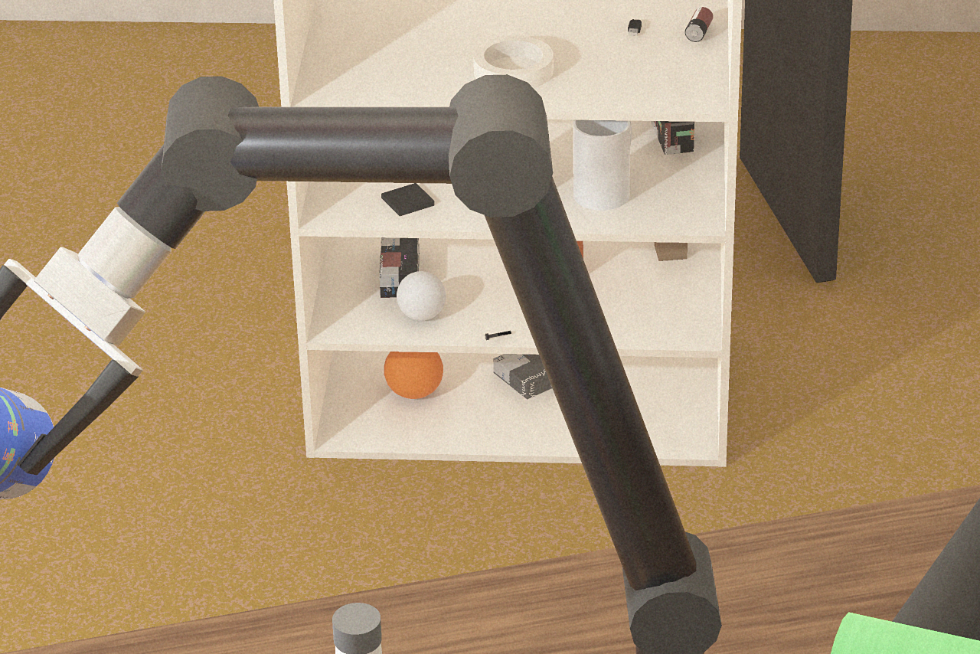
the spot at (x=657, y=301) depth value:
388 cm
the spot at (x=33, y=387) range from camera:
407 cm
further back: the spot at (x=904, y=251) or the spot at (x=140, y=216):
the spot at (x=904, y=251)
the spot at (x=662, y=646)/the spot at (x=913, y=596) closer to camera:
the spot at (x=913, y=596)
